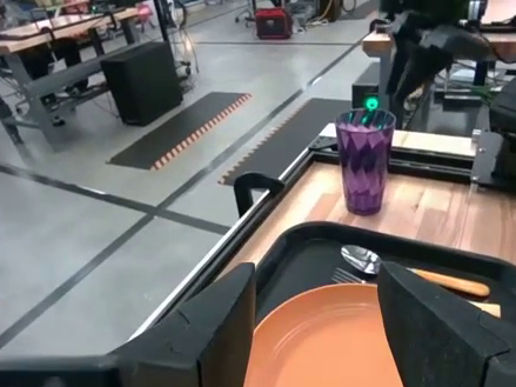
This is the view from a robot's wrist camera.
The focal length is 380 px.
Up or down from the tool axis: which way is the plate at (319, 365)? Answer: Down.
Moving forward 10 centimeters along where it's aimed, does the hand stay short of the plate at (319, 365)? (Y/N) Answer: Y.
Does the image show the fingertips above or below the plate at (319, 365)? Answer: Above.
